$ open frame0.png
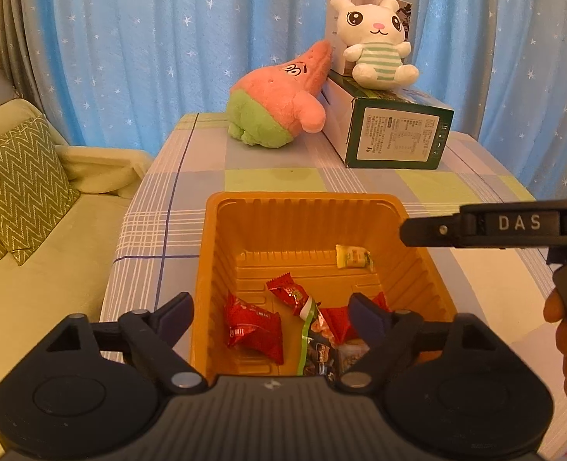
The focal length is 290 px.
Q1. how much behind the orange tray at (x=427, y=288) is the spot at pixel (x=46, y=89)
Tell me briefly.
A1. The gap is 51.9 centimetres.

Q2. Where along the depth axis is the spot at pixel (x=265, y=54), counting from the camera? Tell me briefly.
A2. About 71.7 centimetres from the camera.

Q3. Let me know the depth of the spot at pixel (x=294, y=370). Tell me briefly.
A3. About 23.4 centimetres.

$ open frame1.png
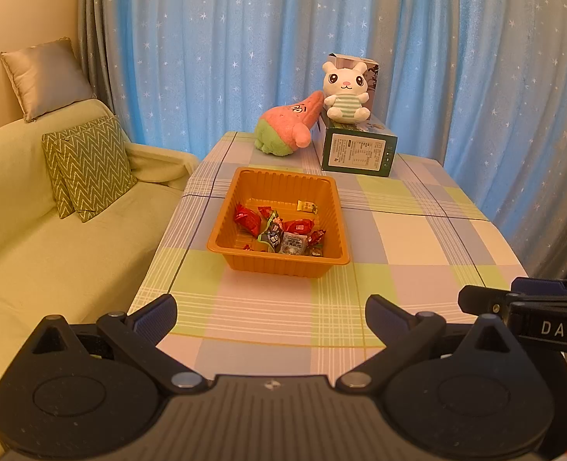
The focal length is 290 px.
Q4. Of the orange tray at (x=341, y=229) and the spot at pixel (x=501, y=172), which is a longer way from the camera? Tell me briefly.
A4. The spot at pixel (x=501, y=172), by depth.

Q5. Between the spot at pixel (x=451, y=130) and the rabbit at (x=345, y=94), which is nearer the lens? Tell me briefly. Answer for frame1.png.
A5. The rabbit at (x=345, y=94) sits closer.

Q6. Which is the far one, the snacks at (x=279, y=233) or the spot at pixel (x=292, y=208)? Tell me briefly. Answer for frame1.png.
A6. The farther one is the spot at pixel (x=292, y=208).

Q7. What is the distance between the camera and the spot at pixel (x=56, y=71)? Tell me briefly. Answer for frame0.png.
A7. I'd say 72.9 centimetres.

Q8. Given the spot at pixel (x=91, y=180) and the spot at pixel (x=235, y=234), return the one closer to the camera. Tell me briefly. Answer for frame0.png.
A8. It looks like the spot at pixel (x=235, y=234) is nearer.

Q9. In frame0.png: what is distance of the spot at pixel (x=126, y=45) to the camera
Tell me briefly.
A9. Approximately 70.1 centimetres.

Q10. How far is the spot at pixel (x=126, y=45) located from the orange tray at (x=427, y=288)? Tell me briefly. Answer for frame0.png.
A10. Around 102.9 centimetres.

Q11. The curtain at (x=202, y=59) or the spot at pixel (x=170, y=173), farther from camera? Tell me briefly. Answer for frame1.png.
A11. That would be the spot at pixel (x=170, y=173).

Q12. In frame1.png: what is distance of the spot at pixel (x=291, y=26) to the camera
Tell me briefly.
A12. The camera is 90.7 centimetres from the spot at pixel (x=291, y=26).

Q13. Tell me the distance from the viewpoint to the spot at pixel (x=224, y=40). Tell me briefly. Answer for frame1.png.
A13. It's about 97.7 centimetres away.

